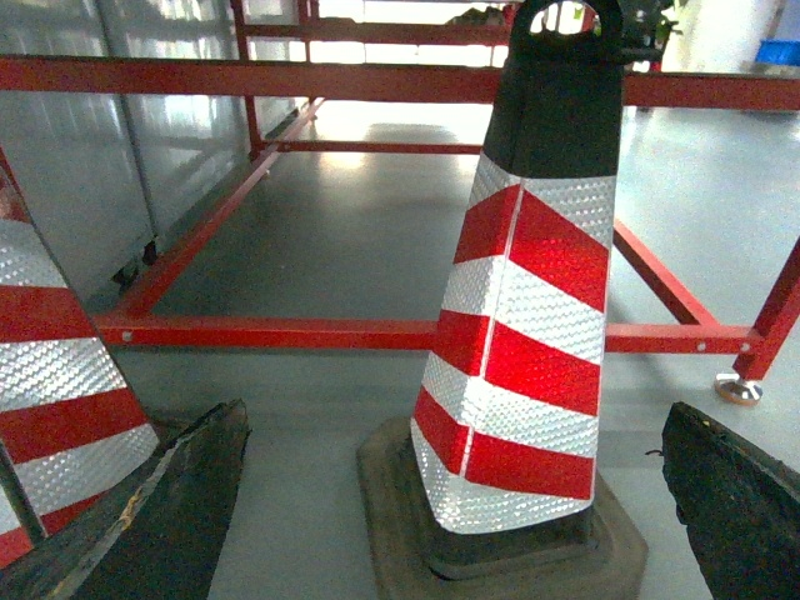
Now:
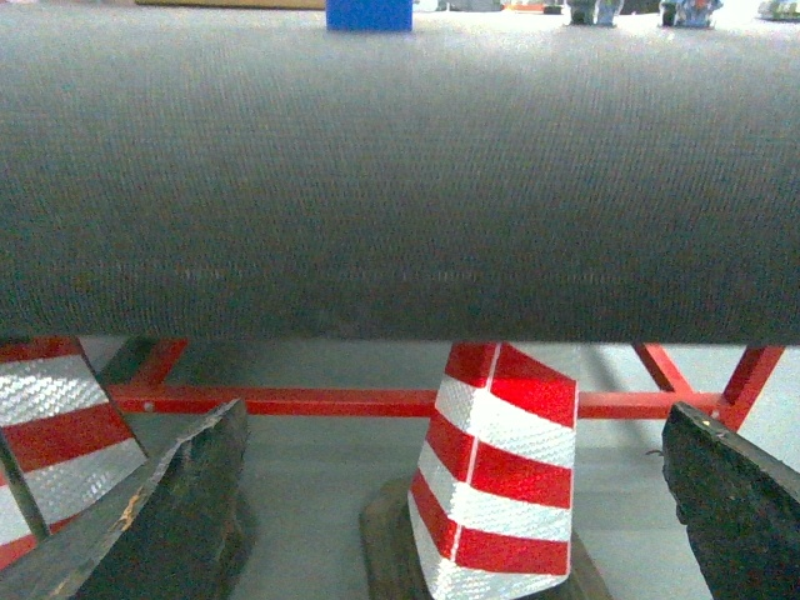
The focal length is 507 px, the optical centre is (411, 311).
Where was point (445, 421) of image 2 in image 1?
[455, 314]
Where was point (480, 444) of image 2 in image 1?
[497, 326]
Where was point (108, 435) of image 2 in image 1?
[66, 324]
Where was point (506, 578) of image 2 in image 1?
[524, 498]
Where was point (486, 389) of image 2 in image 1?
[505, 255]
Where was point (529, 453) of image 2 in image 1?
[553, 338]
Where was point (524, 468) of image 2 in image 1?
[546, 359]
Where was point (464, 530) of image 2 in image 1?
[476, 436]
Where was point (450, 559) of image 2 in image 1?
[459, 474]
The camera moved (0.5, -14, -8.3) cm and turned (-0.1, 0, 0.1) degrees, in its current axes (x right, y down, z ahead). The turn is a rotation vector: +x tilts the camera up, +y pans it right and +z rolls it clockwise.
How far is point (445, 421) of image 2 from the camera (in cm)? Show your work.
In image 1: (455, 314)
Lens distortion: small
Corrected for the turn = (455, 314) rotated by (0.1, 0, -0.1) degrees = (455, 313)
Shift in y = 313 - 421 = -108 px
Pixels from centre = 313 - 311 = 2 px
Depth = (focal length * move down - pixels from centre * move ahead) / shift = (507 * (-14) - 2 * (-8.3)) / (-108) = (-7098 - (-16.6)) / (-108) = -7081.4 / (-108) = 65.6 cm
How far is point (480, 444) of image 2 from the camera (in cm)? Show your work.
In image 1: (497, 326)
Lens distortion: small
Corrected for the turn = (497, 326) rotated by (0.1, 0, -0.1) degrees = (497, 325)
Shift in y = 325 - 444 = -119 px
Pixels from centre = 325 - 311 = 14 px
Depth = (focal length * move down - pixels from centre * move ahead) / shift = (507 * (-14) - 14 * (-8.3)) / (-119) = (-7098 - (-116.2)) / (-119) = -6981.8 / (-119) = 58.7 cm
